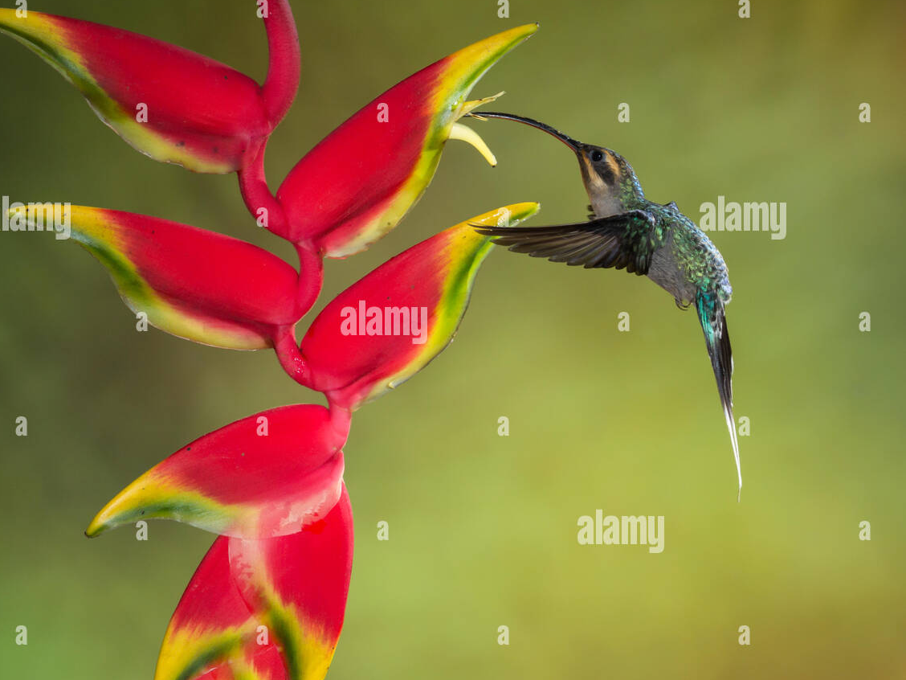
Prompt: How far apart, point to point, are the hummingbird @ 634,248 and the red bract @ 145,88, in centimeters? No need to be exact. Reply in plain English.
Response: The red bract @ 145,88 lies at a distance from the hummingbird @ 634,248 of about 16 cm.

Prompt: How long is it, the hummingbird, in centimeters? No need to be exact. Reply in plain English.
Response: From one end to the other, the hummingbird is roughly 15 cm.

